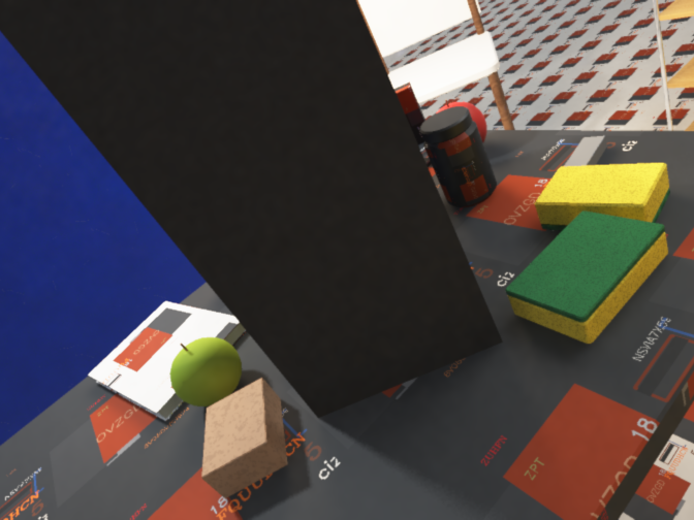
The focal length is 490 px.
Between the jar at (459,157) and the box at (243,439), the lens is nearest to the box.
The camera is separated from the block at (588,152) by 0.519 m.
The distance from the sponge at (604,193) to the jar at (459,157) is 0.158 m.
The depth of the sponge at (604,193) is 0.423 m.
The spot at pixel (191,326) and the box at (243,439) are 0.259 m apart.
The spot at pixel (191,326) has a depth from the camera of 0.624 m.
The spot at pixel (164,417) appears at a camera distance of 0.523 m.
